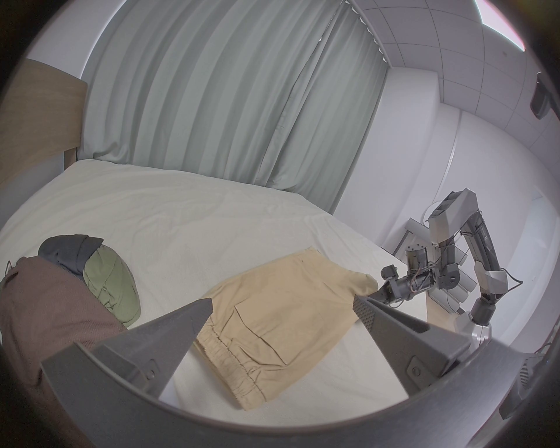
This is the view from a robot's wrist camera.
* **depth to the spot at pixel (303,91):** 1029 millimeters
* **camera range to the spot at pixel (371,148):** 1807 millimeters
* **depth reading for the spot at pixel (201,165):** 996 millimeters
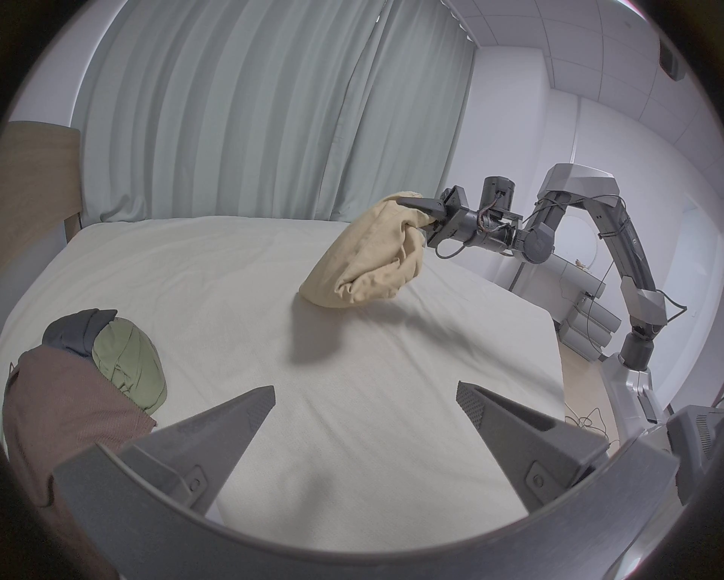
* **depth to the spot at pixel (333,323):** 363 millimeters
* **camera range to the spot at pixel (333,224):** 1250 millimeters
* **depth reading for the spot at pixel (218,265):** 430 millimeters
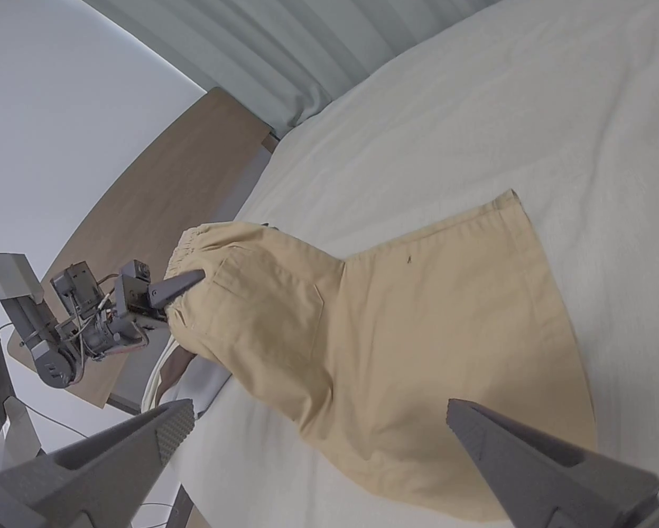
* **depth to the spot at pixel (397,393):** 224 millimeters
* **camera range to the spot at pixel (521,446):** 53 millimeters
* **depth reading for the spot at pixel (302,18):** 911 millimeters
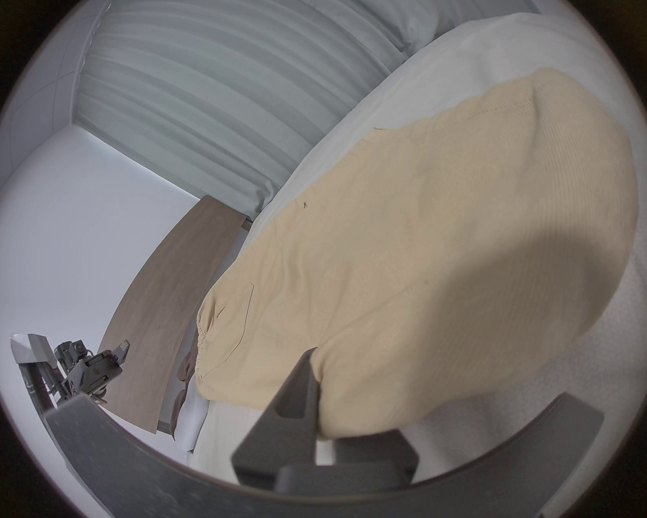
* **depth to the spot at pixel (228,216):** 1233 millimeters
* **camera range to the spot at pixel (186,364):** 376 millimeters
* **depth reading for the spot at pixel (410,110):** 170 millimeters
